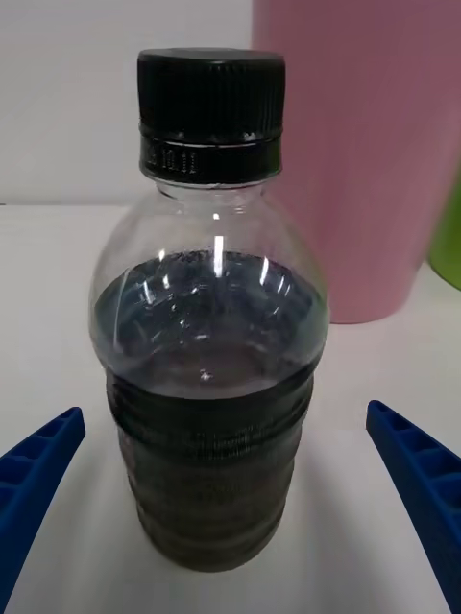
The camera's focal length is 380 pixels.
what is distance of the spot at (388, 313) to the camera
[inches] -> Around 11.7 in
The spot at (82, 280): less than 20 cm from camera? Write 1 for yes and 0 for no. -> 0
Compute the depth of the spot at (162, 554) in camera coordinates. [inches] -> Around 6.2 in
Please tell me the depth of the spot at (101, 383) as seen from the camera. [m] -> Around 0.241 m
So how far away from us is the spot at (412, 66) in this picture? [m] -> Around 0.184 m
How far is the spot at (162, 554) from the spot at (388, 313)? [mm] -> Around 230 mm
